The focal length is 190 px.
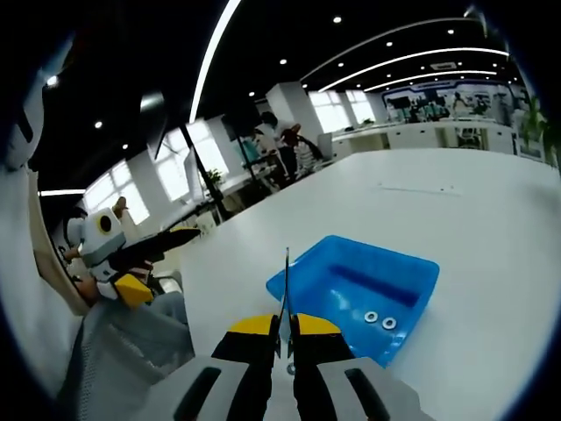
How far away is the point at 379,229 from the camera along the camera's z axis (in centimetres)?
31.3

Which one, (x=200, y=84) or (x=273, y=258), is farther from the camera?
(x=200, y=84)

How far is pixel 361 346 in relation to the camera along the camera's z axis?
144mm

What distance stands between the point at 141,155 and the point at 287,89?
3630 mm

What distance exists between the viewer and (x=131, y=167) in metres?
3.015

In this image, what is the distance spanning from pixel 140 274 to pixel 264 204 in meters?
0.570

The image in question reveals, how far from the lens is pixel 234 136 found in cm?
177.7

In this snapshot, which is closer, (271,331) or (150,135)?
(271,331)

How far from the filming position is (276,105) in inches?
145.60

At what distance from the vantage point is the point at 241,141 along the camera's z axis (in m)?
1.781

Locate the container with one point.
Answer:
(359, 289)

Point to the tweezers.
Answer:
[286,295]

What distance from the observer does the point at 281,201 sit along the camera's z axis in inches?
27.45

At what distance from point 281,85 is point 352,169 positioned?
12.474 feet

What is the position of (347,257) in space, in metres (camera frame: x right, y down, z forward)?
(0.089, 0.045, 0.242)

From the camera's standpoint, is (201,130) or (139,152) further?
(201,130)

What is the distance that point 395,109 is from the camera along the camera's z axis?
3851 millimetres

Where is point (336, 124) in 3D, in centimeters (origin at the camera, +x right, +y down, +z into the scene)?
(167.5, -317.2, 503.6)

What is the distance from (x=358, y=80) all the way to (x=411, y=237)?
655.2cm
